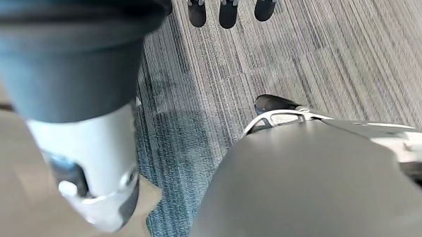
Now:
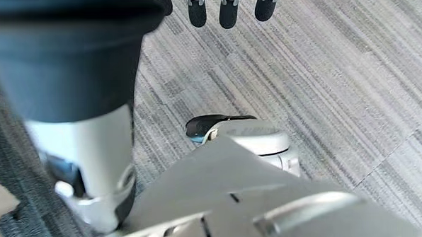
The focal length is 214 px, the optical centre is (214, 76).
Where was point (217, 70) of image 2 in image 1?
[302, 59]
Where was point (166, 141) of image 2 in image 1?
[234, 105]
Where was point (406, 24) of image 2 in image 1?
out of view
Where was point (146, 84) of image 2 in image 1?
[234, 50]
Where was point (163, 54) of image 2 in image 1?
[257, 29]
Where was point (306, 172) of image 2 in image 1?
hidden
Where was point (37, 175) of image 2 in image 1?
hidden
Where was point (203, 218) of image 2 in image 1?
moved
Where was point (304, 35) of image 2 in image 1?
[410, 53]
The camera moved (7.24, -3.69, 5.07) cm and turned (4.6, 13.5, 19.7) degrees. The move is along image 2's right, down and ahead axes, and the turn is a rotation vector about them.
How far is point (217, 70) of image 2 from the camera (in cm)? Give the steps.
Match in image 1: (302, 59)
Lens distortion: small
Corrected for the turn = (302, 59) rotated by (-4.6, -13.5, -19.7) degrees = (241, 58)
Shift in x = 241 − 217 = 24 px
Pixels from centre = 241 − 214 = 27 px
Depth = (focal length × move right − pixels from centre × move ahead) / shift = (214 × 7.24 − 27 × 5.07) / 24 = (1549.36 − 136.89) / 24 = 1412.47 / 24 = 58.9 cm
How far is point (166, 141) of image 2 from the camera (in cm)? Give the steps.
Match in image 1: (234, 105)
Lens distortion: small
Corrected for the turn = (234, 105) rotated by (-4.6, -13.5, -19.7) degrees = (196, 123)
Shift in x = 196 − 166 = 30 px
Pixels from centre = 196 − 214 = -18 px
Depth = (focal length × move right − pixels from centre × move ahead) / shift = (214 × 7.24 − (-18) × 5.07) / 30 = (1549.36 − (-91.26)) / 30 = 1640.62 / 30 = 54.7 cm
